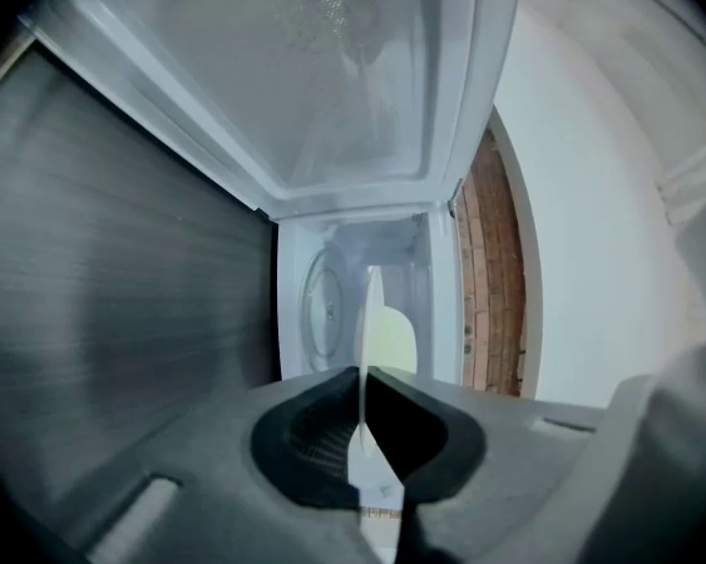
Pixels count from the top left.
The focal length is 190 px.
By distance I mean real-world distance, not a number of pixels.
Can you measure point (307, 151) to point (363, 196)?
Answer: They're about 0.081 m apart.
How much distance separates the camera from point (469, 135)?
Answer: Around 0.106 m.
Depth reading at the round turntable at (320, 315)?
Answer: Somewhere near 0.327 m.
Report the depth value at point (307, 151).
Answer: Around 0.142 m.
Which lies at the greater depth: point (531, 203) or point (221, 377)?
Answer: Point (531, 203).
